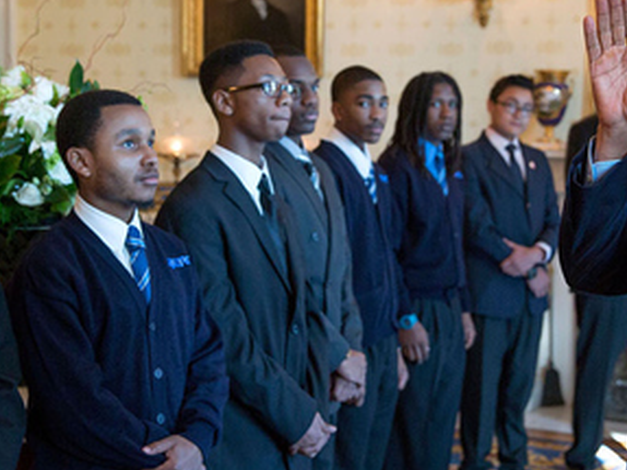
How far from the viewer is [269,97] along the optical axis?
3.05 meters

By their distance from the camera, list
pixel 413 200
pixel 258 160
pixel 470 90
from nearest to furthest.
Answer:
pixel 258 160, pixel 413 200, pixel 470 90

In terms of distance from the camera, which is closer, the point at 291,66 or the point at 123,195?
the point at 123,195

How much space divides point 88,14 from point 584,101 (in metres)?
3.10

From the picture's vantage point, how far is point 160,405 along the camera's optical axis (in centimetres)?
249

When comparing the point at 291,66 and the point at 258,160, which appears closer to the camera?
the point at 258,160

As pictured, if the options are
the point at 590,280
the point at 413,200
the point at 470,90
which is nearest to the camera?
the point at 590,280

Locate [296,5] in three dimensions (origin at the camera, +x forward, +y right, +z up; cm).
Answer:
(689, -11, 139)

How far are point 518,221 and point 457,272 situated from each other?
690 millimetres

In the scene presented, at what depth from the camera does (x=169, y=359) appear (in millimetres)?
2514

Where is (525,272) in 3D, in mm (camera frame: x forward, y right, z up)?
(5026, 938, -165)

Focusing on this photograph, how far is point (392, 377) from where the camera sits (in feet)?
13.3

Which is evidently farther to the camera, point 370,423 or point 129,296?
point 370,423

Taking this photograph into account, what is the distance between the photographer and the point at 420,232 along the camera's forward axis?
178 inches

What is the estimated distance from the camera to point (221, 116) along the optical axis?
313 cm

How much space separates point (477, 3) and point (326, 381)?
155 inches

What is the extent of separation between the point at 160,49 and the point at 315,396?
4.39 metres

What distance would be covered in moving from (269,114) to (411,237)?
1586 mm

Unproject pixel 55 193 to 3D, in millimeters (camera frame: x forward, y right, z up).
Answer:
(3181, -720, 116)

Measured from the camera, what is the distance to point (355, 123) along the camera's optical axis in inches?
164

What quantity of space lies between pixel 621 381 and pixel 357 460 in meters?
3.24

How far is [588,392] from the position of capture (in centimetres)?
535

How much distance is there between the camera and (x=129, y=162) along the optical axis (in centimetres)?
257
